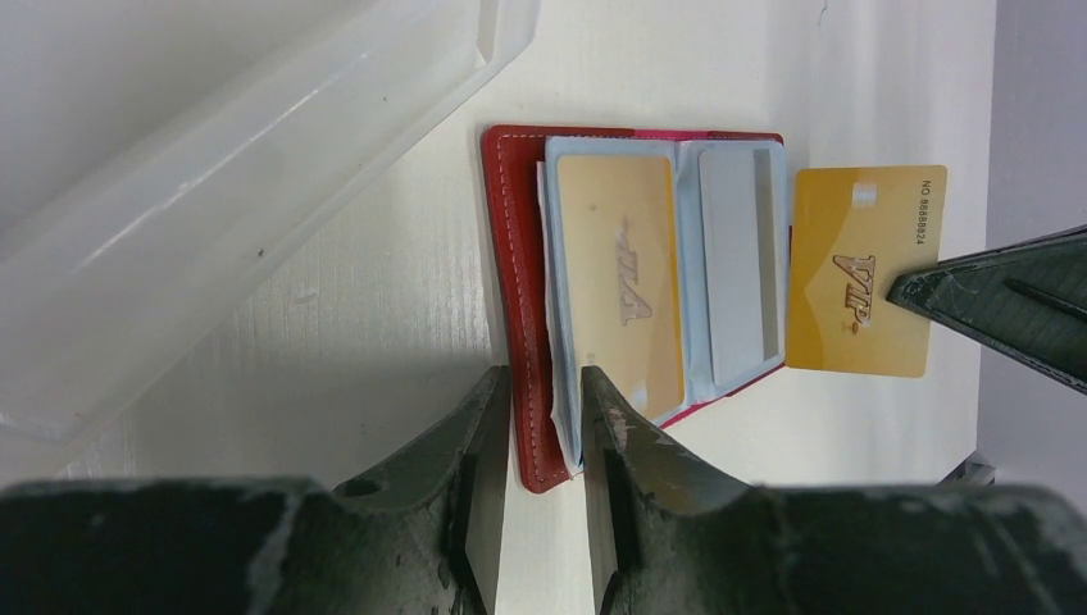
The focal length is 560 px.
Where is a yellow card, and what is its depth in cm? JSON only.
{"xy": [869, 210], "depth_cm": 22.2}
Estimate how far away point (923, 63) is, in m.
0.383
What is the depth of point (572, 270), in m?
0.153
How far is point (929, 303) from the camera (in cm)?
21.5
